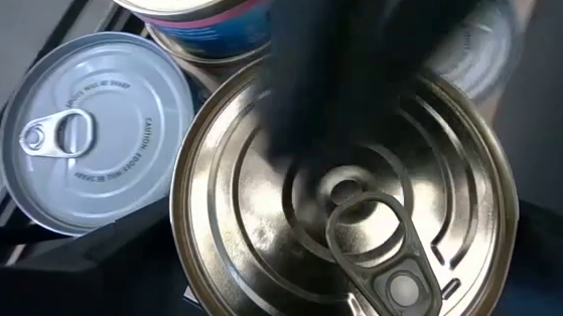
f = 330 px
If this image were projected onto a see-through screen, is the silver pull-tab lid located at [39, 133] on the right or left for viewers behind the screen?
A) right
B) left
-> A
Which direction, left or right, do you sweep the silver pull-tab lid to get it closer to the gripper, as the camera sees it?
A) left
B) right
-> B
